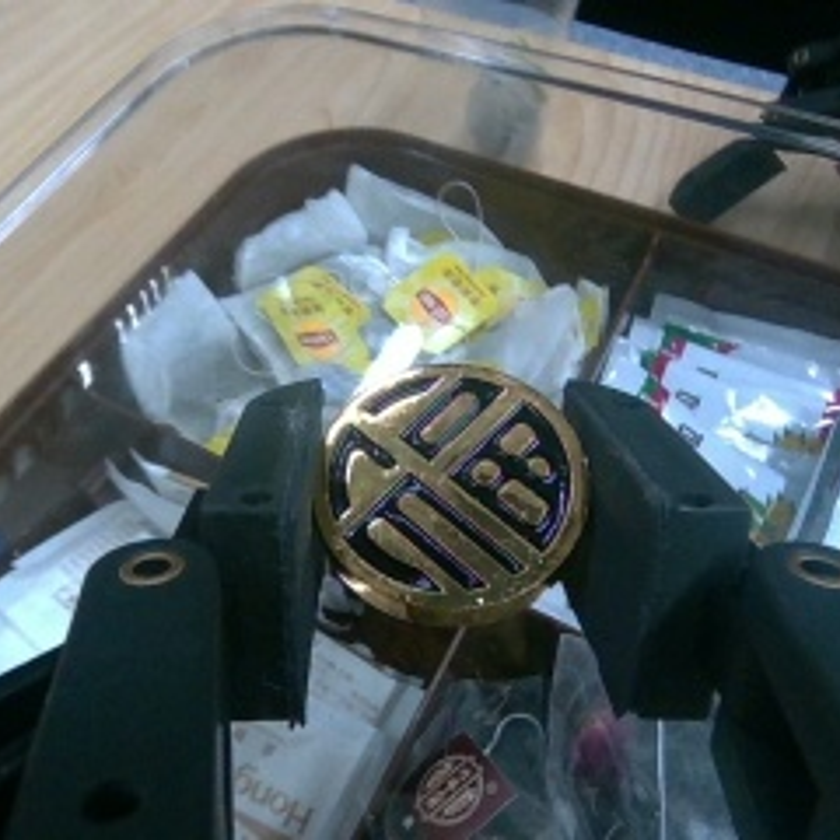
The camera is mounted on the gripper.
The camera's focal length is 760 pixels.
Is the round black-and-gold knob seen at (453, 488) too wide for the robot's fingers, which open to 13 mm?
Yep

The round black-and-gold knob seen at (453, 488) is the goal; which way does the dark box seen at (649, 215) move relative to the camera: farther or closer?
Closer

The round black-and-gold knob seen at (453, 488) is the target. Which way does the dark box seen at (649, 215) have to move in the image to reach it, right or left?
Left

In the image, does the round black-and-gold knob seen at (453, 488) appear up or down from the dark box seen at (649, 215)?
Down

